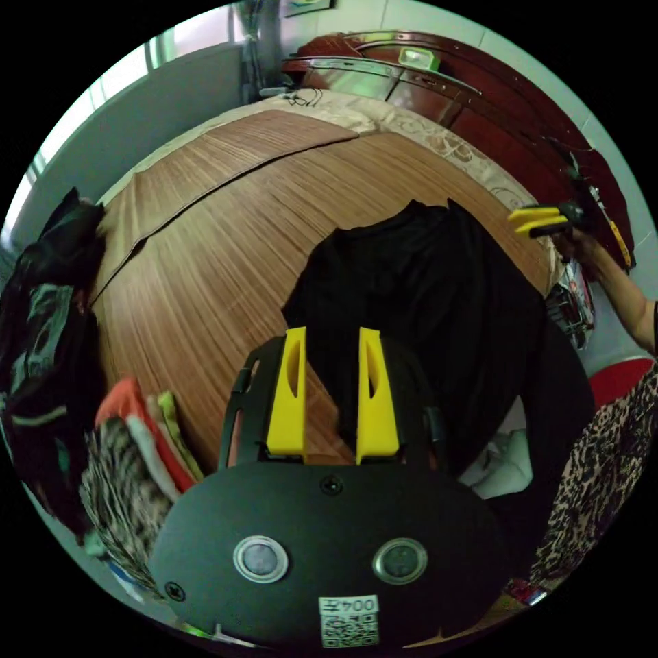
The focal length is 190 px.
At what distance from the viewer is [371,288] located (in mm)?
278

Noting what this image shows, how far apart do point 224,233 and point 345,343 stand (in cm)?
30.7

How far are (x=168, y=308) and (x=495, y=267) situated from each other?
64.9 cm

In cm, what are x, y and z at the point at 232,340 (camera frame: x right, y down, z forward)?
(-14.3, 0.9, 25.9)

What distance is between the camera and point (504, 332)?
27.6 centimetres

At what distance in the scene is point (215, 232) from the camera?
30.5cm

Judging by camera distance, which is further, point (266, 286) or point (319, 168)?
point (319, 168)

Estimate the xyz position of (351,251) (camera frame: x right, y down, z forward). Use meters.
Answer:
(0.034, -0.138, 0.300)

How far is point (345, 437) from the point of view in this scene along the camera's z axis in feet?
0.767

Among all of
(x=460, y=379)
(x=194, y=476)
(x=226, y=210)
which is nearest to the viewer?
(x=194, y=476)

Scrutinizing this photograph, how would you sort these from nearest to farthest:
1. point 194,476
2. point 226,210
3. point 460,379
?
point 194,476
point 460,379
point 226,210

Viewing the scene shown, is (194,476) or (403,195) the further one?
(403,195)

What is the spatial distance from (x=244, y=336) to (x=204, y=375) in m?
0.085

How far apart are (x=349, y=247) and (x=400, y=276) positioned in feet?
0.316

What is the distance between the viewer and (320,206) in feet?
1.088

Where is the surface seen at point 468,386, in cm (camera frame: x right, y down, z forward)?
(21.2, 8.0, 24.7)

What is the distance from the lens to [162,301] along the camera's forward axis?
264 millimetres

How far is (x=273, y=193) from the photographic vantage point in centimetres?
33.7

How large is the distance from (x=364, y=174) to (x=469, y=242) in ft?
0.973

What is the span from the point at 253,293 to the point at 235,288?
34 millimetres

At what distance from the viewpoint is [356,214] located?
33.2 centimetres

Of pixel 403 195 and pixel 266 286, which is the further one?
pixel 403 195

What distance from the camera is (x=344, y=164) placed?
38.2 cm
